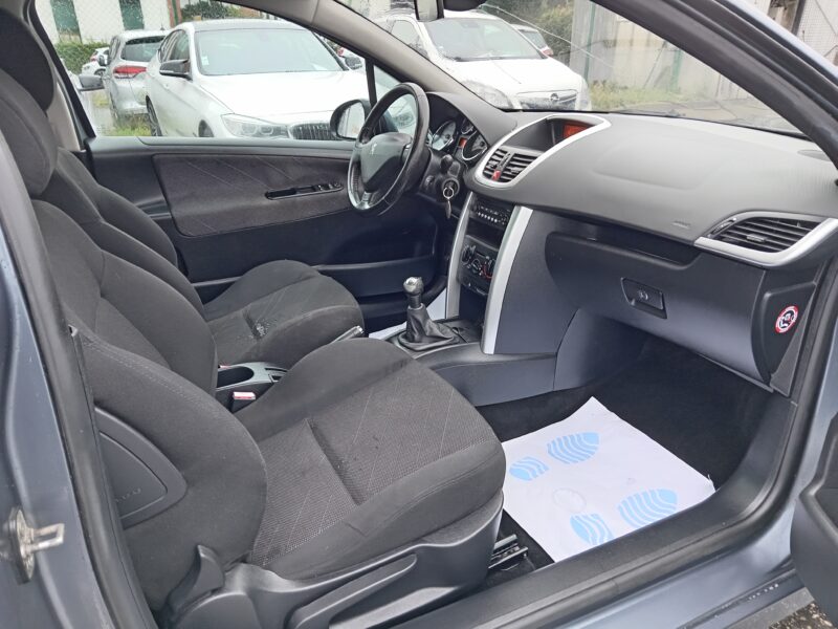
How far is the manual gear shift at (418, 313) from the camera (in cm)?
150.6
